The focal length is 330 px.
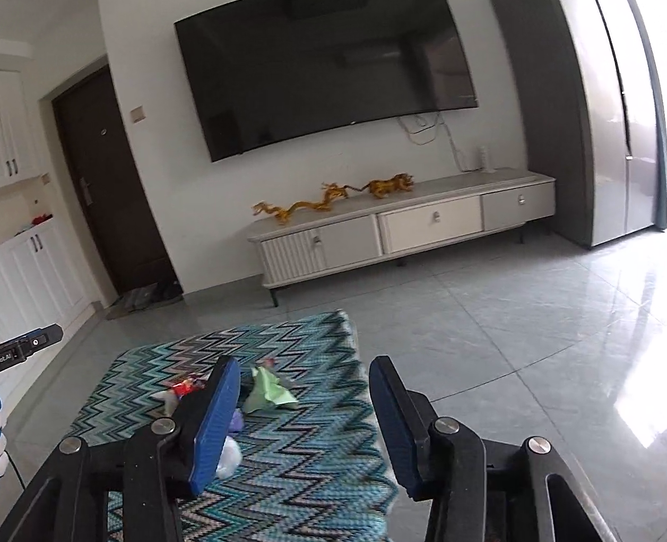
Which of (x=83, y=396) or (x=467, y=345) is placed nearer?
(x=467, y=345)

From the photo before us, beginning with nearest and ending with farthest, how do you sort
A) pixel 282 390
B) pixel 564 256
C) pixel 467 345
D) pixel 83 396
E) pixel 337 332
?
pixel 282 390 < pixel 337 332 < pixel 467 345 < pixel 83 396 < pixel 564 256

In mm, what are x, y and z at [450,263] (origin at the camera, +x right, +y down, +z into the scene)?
(654, -44, 1741)

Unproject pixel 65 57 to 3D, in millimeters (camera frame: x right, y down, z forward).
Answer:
(-2049, -1741, 1481)

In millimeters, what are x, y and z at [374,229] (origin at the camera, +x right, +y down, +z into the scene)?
(206, -207, 1629)

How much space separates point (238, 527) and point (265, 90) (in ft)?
5.75

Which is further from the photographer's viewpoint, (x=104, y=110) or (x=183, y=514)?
(x=104, y=110)

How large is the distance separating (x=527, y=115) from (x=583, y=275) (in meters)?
1.08

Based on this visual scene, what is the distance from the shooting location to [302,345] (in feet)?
1.88

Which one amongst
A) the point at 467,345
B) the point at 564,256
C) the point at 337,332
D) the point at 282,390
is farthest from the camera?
the point at 564,256

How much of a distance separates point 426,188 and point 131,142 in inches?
68.38

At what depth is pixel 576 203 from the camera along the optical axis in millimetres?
1495

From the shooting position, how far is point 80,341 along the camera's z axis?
189.9 cm

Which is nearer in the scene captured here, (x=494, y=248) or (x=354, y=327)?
(x=354, y=327)

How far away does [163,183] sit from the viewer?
1.67 meters

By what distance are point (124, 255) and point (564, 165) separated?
330.3cm

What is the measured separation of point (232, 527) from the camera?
0.27m

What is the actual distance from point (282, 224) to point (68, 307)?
193.6 cm

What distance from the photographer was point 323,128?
1.62 metres

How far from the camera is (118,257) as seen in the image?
238.4 centimetres

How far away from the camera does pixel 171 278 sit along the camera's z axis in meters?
2.36

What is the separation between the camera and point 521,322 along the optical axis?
116.7 centimetres

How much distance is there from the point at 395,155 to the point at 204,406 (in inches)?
73.34
